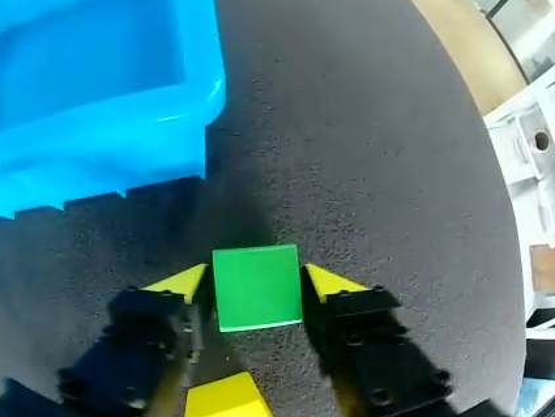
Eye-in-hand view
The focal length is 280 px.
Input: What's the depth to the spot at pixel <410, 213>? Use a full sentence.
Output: From the lens, the spot at pixel <410, 213> is about 137 millimeters away.
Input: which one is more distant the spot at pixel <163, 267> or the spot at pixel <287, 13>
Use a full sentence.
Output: Given the spot at pixel <163, 267> and the spot at pixel <287, 13>, the farther one from the lens is the spot at pixel <287, 13>.
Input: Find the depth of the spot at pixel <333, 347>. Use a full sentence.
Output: Seen from the camera, the spot at pixel <333, 347> lies at a depth of 72 millimeters.
